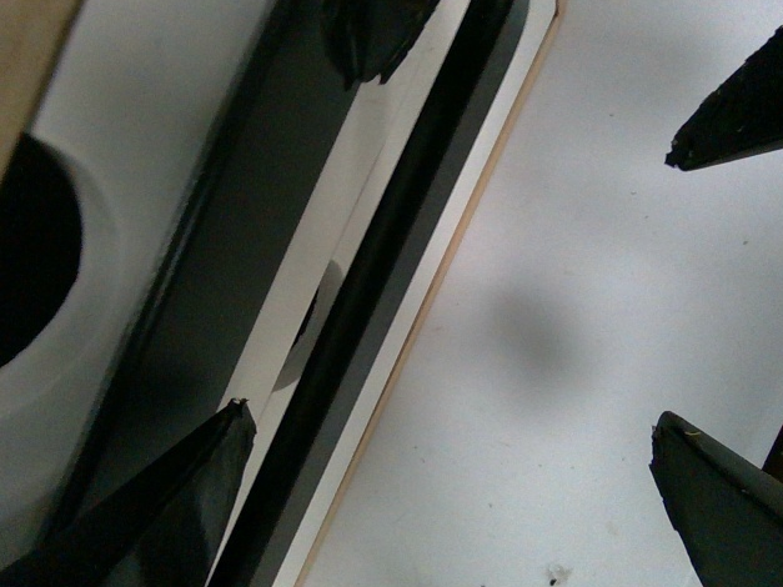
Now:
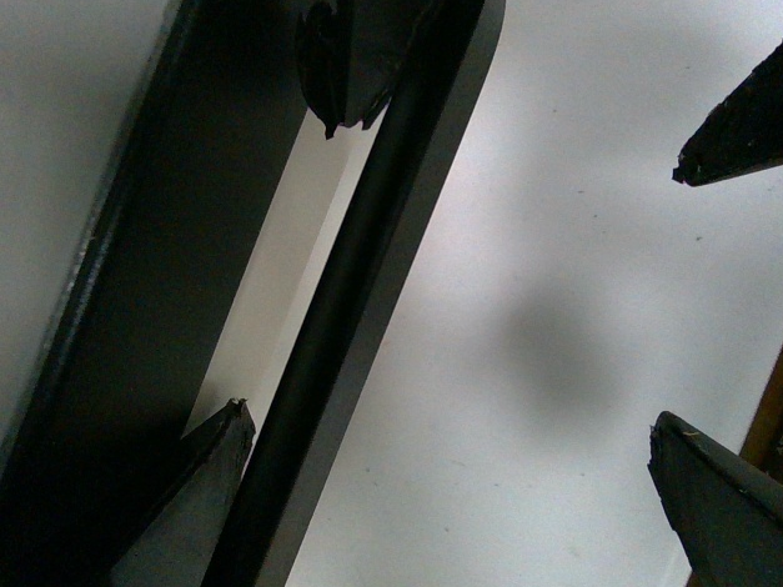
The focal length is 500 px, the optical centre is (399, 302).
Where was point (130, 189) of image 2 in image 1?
moved
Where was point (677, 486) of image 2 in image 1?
on the gripper
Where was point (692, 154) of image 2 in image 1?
on the gripper
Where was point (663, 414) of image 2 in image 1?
on the gripper
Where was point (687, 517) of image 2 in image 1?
on the gripper
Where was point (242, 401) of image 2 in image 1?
on the gripper
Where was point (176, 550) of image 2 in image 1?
on the gripper
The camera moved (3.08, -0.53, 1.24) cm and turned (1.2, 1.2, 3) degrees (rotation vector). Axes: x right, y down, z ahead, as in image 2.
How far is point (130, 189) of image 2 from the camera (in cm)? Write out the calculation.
Match in image 1: it moved, so can't triangulate
Depth by eye: about 6.9 cm
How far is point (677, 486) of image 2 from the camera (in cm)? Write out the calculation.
Match in image 1: it moves with the camera, so can't triangulate
Depth by eye: about 9.0 cm
